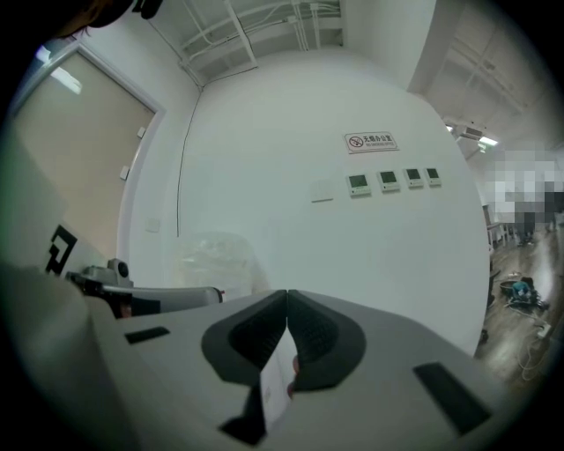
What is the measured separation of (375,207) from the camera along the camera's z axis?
450 millimetres

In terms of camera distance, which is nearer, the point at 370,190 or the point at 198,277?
the point at 198,277

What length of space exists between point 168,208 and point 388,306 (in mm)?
1317

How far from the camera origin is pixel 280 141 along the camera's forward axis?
59.6cm

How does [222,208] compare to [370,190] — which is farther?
[222,208]

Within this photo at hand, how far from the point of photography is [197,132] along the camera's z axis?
812 mm

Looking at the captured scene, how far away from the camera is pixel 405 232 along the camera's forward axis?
40.6 cm

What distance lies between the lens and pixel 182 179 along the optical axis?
0.748 meters

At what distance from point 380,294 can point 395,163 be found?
1.792 ft

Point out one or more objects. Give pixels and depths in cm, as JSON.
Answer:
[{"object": "bottle", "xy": [216, 256], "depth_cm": 31.5}]

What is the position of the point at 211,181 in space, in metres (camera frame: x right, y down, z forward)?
(-0.405, -0.241, 0.667)

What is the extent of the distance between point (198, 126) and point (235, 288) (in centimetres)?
124.2

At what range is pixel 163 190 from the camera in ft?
2.473

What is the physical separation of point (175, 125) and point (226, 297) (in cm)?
144.7

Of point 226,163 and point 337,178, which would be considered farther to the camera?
point 226,163

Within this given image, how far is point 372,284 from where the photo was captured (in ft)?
1.352

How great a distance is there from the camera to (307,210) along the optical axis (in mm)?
514

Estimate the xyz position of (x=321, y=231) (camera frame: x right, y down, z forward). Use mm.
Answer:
(142, 23, 489)
